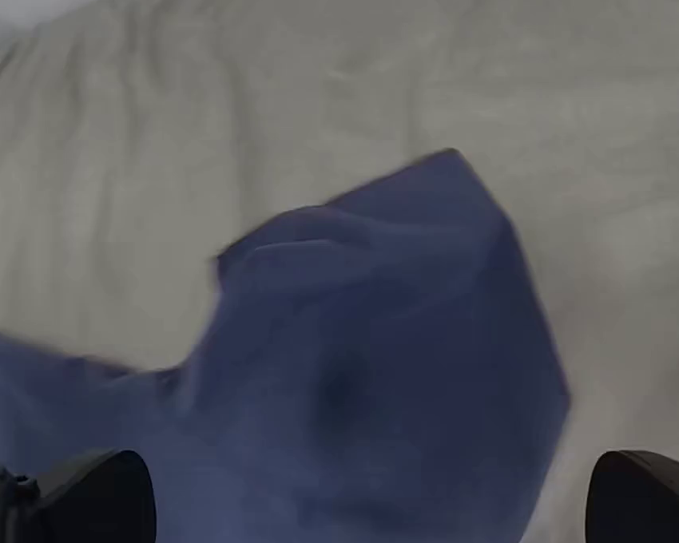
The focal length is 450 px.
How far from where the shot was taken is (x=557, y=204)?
0.668 ft

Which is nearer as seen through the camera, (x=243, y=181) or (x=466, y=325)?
(x=466, y=325)

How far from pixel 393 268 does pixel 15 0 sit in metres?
1.373

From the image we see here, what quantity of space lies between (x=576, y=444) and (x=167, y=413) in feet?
0.630

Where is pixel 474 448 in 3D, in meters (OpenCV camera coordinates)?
(0.055, 0.074, 0.175)

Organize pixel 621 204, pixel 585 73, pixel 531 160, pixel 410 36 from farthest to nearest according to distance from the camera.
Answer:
pixel 410 36 > pixel 585 73 > pixel 531 160 > pixel 621 204

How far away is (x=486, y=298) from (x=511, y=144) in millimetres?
93

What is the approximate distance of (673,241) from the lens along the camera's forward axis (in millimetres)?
173

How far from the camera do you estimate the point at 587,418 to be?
6.02 inches

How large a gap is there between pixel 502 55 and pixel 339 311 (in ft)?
0.688

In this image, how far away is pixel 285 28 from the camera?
0.382 meters

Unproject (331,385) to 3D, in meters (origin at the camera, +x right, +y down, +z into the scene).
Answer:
(-0.004, 0.052, 0.202)

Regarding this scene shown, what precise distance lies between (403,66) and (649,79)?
0.555ft

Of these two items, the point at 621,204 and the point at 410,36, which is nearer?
the point at 621,204

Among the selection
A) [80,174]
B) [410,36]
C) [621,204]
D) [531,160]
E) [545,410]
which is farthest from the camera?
[80,174]

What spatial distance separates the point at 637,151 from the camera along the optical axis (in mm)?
202

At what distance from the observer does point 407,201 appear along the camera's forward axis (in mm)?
230

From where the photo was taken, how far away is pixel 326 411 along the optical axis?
197 mm

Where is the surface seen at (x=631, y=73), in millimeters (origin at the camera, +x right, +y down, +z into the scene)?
(185, -124, 231)

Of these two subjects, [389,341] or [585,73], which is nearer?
[389,341]

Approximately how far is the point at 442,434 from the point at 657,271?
12.0 cm

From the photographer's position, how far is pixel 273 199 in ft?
0.860

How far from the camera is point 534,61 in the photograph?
263mm
